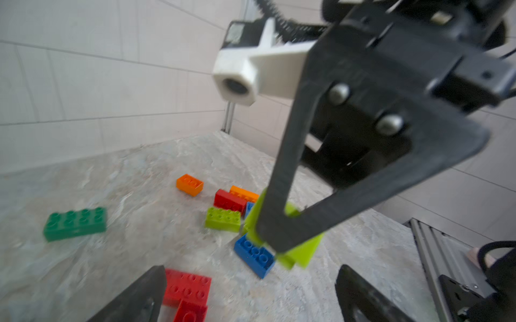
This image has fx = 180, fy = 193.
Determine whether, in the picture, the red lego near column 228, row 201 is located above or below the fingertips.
above
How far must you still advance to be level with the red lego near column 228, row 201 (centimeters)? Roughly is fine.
22cm
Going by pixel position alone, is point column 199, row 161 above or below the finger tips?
above
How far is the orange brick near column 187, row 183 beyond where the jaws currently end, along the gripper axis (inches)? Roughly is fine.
10in
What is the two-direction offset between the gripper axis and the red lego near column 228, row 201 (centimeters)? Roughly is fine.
4cm to the left, 12cm down
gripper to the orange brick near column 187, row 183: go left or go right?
left
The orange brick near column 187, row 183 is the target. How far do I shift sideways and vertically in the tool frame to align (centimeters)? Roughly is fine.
13cm to the left, 11cm down
